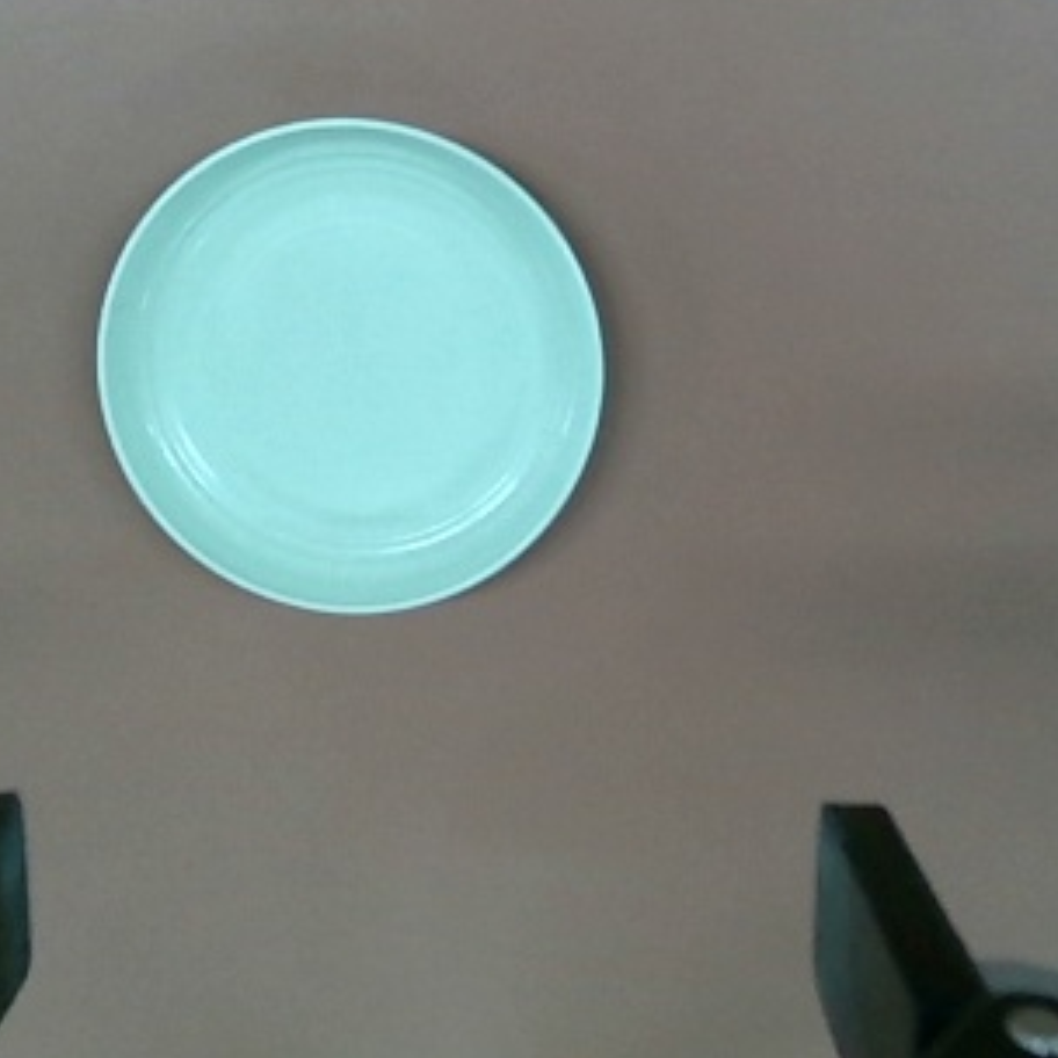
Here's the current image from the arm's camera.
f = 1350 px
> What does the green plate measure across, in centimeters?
roughly 20 cm
